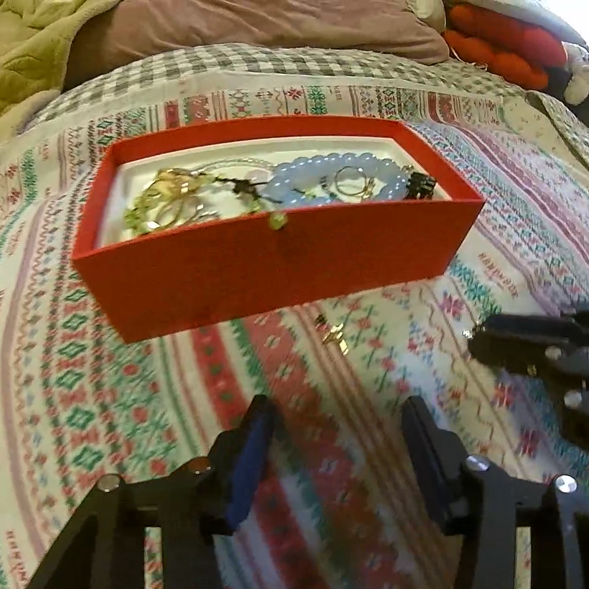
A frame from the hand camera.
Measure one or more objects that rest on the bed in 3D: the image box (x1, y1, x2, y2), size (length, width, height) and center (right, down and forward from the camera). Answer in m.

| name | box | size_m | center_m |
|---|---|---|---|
| red box | [72, 116, 484, 342] | [0.185, 0.104, 0.051] | [-0.007, -0.050, 0.156] |

